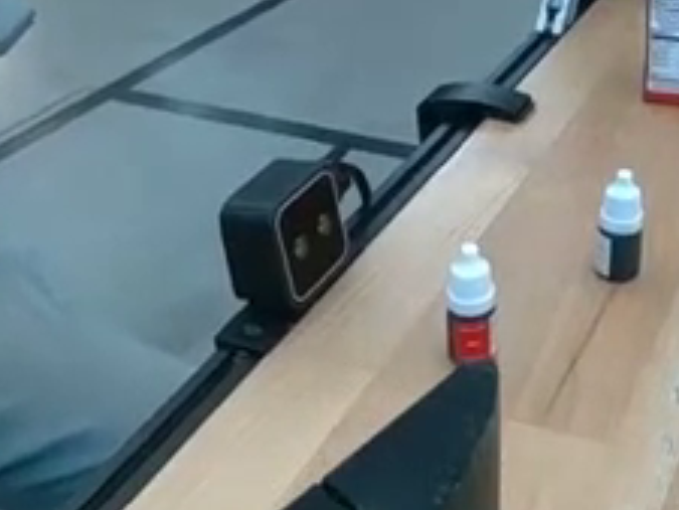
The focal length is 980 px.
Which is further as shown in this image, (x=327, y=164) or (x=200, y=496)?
(x=327, y=164)

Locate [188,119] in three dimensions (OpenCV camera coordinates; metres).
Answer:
(-0.360, -0.338, 2.507)

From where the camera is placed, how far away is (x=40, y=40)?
3017 millimetres

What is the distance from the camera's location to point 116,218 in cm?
213.0

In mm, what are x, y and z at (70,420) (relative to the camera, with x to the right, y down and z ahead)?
(-202, 128, 805)

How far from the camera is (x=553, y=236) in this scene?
0.438 meters

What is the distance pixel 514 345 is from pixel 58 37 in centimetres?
287.5

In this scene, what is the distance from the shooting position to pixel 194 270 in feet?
6.363

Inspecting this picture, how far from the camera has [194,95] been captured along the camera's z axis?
262.7cm

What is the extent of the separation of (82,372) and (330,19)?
7.777ft

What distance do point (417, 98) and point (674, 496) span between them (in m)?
2.266

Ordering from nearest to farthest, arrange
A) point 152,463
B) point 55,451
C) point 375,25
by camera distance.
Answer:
1. point 152,463
2. point 55,451
3. point 375,25

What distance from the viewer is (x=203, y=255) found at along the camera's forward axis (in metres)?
1.987

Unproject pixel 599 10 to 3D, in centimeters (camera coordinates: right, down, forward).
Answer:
(18.4, -17.4, 66.7)

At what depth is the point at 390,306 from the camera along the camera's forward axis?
40.7 cm

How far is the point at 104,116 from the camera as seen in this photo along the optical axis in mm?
2559

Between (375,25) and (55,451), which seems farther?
(375,25)

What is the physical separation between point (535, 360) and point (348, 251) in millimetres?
110

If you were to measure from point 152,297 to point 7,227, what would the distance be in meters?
0.443

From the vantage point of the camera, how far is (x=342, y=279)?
1.400 ft

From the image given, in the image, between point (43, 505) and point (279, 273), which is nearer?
point (279, 273)

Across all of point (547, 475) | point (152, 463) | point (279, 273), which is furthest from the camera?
point (279, 273)

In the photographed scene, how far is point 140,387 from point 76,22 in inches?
98.88
